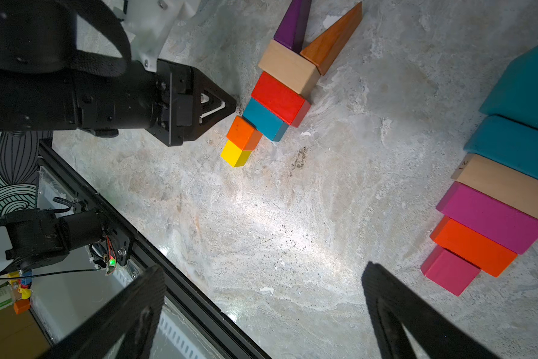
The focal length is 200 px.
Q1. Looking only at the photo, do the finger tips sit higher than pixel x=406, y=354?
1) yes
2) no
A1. 1

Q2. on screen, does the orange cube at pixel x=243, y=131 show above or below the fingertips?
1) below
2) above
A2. 2

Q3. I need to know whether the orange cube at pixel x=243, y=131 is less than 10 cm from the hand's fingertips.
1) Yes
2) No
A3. 2

